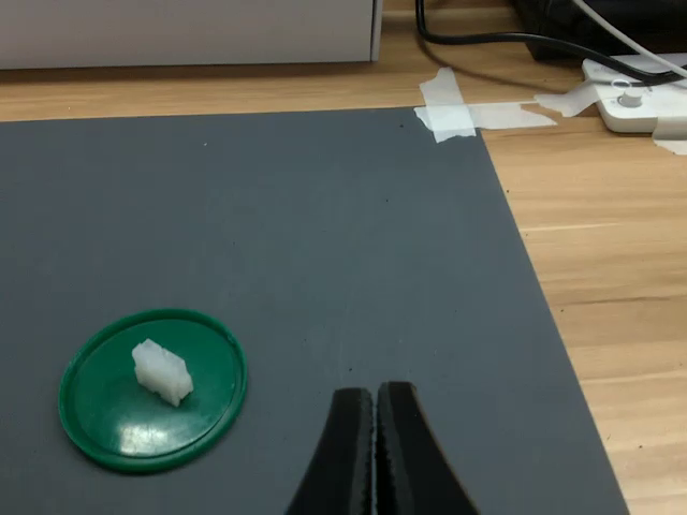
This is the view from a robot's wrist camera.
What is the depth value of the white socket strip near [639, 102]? 18 inches.
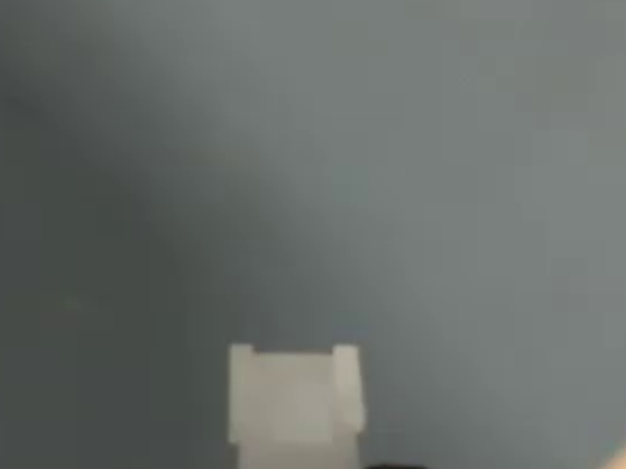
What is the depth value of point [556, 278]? 9 inches.
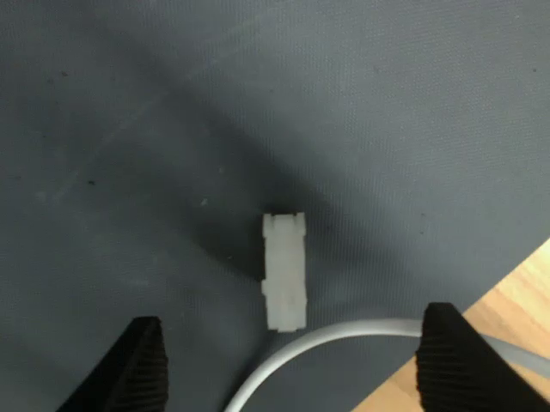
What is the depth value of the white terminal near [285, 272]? 5 inches.
